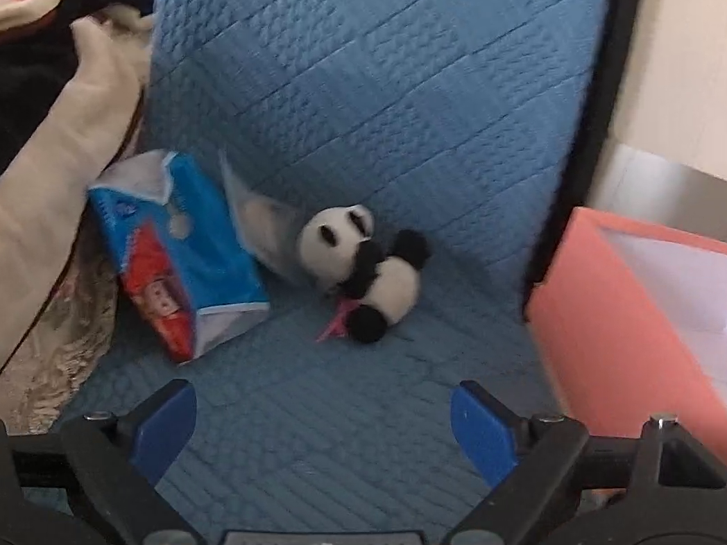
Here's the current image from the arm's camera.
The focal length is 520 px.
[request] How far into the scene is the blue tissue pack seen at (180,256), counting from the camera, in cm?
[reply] 36.4 cm.
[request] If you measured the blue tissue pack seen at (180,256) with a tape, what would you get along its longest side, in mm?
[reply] 145 mm.
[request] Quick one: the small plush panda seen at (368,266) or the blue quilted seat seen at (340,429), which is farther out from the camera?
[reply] The small plush panda.
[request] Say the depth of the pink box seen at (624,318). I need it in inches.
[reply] 12.8 in.
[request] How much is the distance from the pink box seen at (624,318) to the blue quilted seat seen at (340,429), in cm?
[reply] 21.4 cm.
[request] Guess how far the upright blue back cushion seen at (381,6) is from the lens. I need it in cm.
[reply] 35.3 cm.
